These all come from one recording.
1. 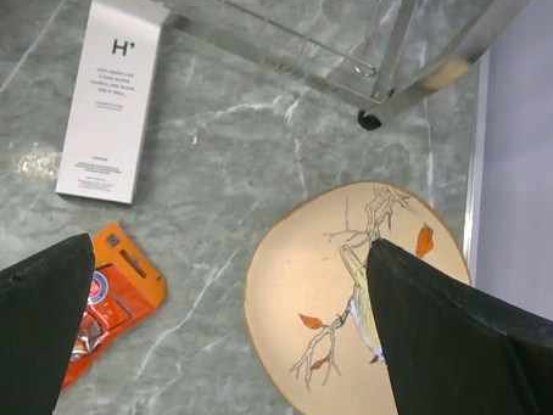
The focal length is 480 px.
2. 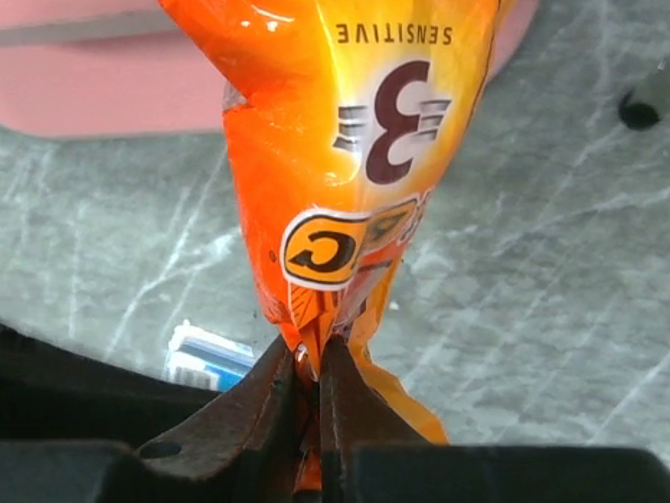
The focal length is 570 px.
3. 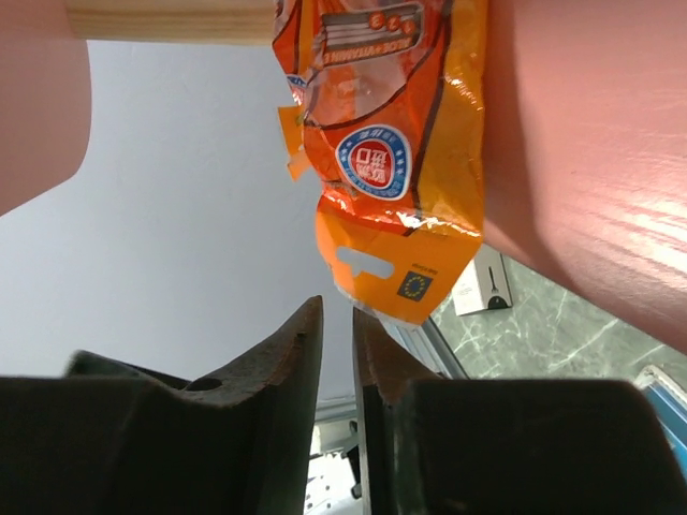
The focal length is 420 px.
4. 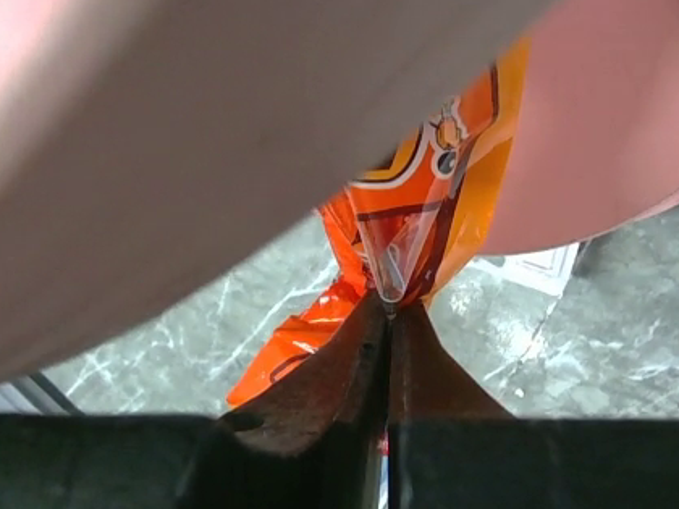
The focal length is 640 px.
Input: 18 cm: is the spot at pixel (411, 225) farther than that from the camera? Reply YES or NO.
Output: NO
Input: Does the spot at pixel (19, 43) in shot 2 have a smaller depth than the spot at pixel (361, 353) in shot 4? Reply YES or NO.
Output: NO
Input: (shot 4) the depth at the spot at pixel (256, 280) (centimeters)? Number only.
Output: 47.9
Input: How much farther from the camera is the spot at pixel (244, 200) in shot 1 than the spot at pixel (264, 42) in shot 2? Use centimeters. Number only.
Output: 31.1
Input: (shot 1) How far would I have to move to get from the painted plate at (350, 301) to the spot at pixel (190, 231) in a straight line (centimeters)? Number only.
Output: 14.9
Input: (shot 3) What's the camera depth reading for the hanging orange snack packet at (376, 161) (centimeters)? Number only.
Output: 12.0
